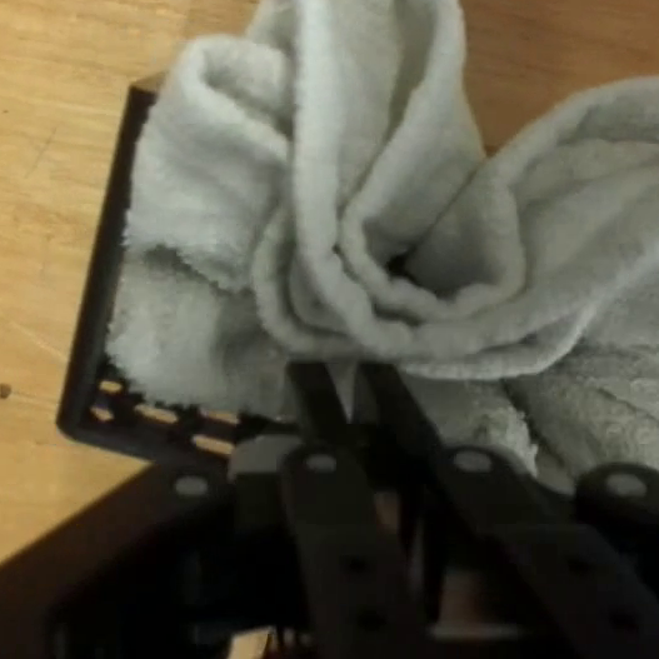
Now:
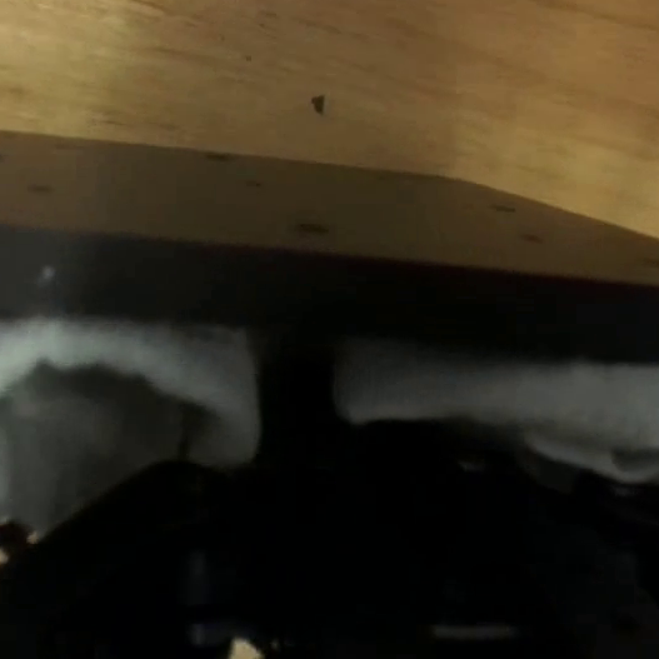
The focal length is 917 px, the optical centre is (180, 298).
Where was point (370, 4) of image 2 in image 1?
[499, 5]
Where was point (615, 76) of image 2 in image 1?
out of view
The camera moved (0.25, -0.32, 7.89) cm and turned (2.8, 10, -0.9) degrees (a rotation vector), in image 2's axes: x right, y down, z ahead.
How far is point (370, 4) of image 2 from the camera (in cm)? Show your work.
Match in image 1: (499, 5)
Lens distortion: small
Without the rotation = (499, 5) rotated by (-2.8, -10, 0.9) degrees = (329, 69)
Shift in y = 69 − 4 = 65 px
Pixels from centre = 69 − 298 = -229 px
Depth = (focal length × move down − pixels from centre × move ahead) / shift = (917 × (-0.32) − (-229) × 7.89) / 65 = (-293.44 − (-1806.81)) / 65 = 1513.37 / 65 = 23.3 cm
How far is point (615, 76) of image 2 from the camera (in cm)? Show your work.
Match in image 1: out of view, so can't triangulate
Depth ≈ 24.1 cm
